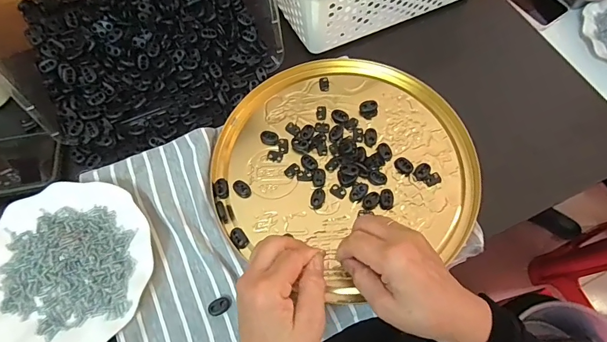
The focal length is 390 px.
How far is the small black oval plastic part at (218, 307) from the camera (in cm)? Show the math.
Endpoints: (208, 313), (230, 298)
Physical size ≈ 2.6 cm
Apparent size = √((230 - 208)² + (313 - 298)²) = 27 px
Distance = focal length × physical size / apparent size = 390 × 2.6 / 27 = 37.6 cm
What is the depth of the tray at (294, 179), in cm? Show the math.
Endpoints: (209, 179), (480, 179)
Physical size ≈ 31.5 cm
Apparent size = 480 - 209 = 271 px
Distance = focal length × physical size / apparent size = 390 × 31.5 / 271 = 45.3 cm
